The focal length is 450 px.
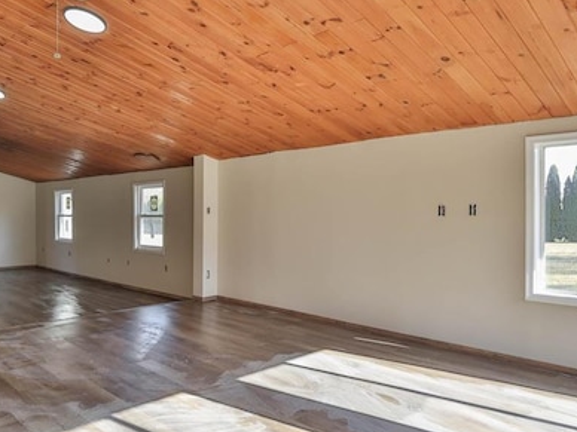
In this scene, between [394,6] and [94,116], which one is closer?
[394,6]

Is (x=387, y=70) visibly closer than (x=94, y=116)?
Yes

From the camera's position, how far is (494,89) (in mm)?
3687

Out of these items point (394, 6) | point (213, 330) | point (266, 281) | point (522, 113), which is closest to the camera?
point (394, 6)

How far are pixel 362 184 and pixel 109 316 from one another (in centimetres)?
346

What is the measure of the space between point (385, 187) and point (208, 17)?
9.05 feet

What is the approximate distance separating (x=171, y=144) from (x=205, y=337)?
273 cm

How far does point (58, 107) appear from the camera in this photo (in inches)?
193

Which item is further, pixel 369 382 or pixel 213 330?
pixel 213 330

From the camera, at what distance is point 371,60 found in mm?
3353

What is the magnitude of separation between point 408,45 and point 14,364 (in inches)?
154

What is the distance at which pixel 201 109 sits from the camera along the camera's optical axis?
464 centimetres

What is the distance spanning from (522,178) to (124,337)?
4.05m

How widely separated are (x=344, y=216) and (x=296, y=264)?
3.06ft

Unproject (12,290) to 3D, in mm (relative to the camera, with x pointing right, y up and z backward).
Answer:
(-4659, -1255, -7064)

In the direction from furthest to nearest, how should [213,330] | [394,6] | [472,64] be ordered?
1. [213,330]
2. [472,64]
3. [394,6]

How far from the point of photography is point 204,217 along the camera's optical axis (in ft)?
21.2

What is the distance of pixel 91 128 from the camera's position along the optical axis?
5.52m

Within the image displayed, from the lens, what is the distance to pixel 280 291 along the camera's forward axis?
595cm

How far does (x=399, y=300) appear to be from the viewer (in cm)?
489

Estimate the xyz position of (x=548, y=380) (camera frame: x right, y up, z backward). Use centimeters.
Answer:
(198, -128, -378)

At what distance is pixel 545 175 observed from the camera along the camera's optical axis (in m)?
4.21

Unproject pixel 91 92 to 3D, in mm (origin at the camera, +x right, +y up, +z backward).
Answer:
(-2039, 1275, -4432)
